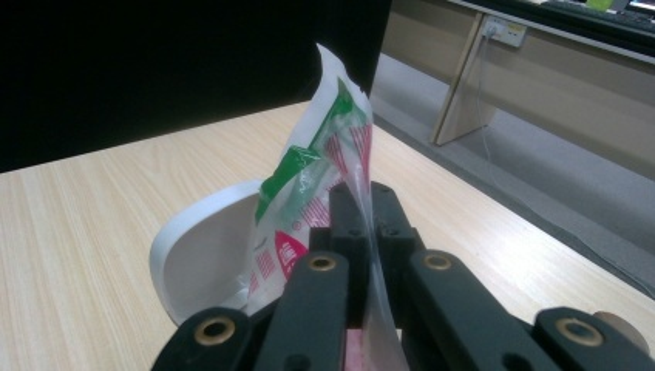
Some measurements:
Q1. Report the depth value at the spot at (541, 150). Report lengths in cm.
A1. Approximately 201.7 centimetres

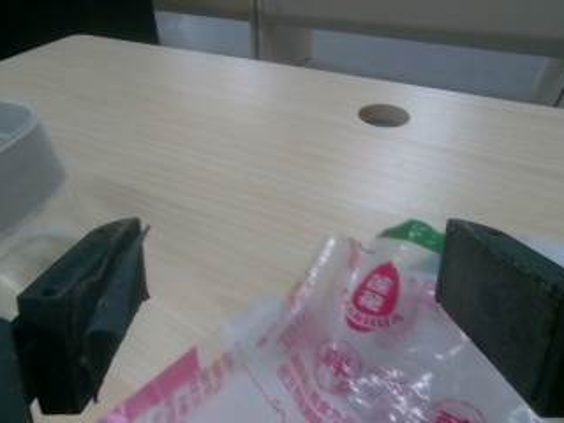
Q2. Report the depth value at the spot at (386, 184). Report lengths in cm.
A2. Approximately 30.9 centimetres

